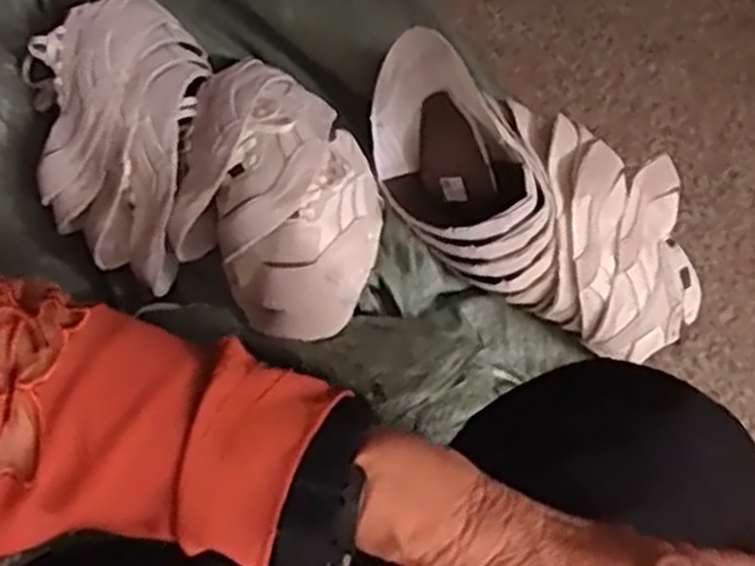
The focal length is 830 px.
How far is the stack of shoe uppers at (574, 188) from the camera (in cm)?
80.6
